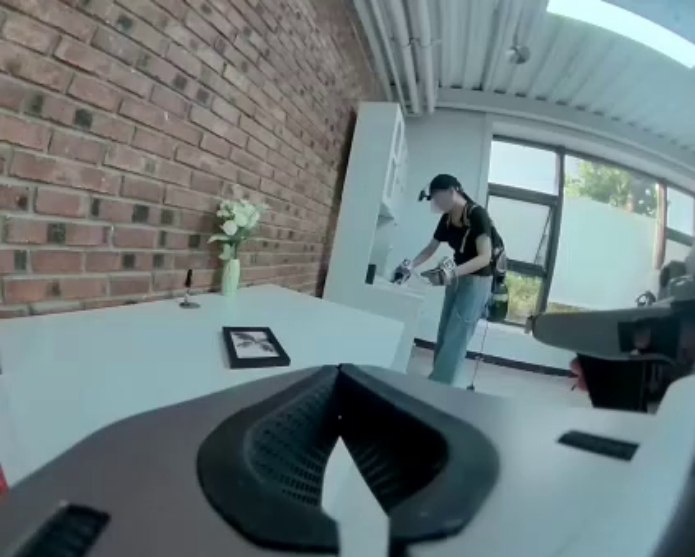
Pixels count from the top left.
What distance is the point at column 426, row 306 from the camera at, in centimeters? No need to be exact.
255
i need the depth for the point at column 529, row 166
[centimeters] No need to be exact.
236
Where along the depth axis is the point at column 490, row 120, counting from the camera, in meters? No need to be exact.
2.16
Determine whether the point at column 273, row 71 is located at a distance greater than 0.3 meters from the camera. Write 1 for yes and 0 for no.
1
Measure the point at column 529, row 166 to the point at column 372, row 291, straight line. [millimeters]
2586
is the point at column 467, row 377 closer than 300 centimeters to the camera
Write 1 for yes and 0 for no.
1
